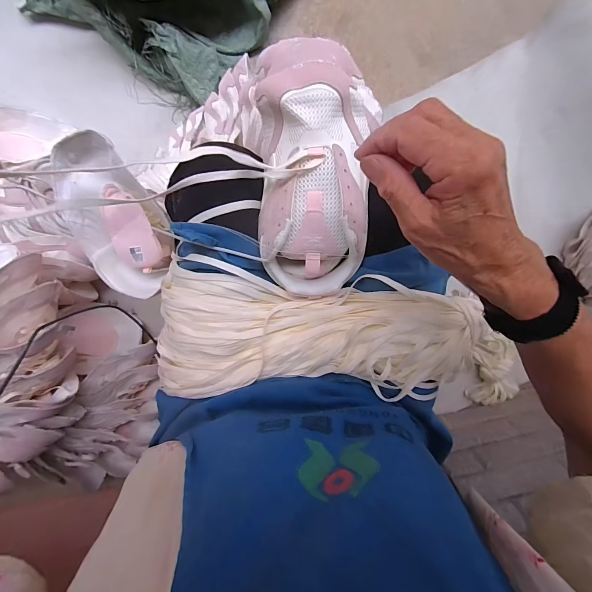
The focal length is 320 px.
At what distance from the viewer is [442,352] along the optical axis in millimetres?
356

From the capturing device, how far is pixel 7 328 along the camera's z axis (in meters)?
0.525

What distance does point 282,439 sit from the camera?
28.7 cm

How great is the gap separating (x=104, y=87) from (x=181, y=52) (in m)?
0.240

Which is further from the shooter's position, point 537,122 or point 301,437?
point 537,122

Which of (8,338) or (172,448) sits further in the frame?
(8,338)

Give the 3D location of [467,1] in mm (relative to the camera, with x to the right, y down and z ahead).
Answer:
(388, -665, 713)

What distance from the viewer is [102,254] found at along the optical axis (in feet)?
1.606

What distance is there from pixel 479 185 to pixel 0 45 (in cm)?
105.6

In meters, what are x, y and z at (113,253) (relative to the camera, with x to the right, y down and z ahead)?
(-0.289, -0.067, 0.499)

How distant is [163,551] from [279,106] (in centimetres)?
38.2

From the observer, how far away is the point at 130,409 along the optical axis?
0.723 meters

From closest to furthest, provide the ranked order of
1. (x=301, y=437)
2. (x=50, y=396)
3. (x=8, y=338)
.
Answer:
1. (x=301, y=437)
2. (x=8, y=338)
3. (x=50, y=396)

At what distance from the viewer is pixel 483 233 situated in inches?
7.19

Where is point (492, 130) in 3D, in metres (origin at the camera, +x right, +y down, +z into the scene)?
(0.461, -0.390, 0.742)

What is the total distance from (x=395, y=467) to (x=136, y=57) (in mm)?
872

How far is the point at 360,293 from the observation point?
374 millimetres

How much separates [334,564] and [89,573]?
15.7 centimetres

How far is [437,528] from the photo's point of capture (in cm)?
20.5

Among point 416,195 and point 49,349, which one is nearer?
point 416,195

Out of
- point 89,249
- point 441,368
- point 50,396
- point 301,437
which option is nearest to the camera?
point 301,437

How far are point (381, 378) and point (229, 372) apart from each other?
0.574ft

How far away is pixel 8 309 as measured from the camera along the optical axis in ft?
1.681
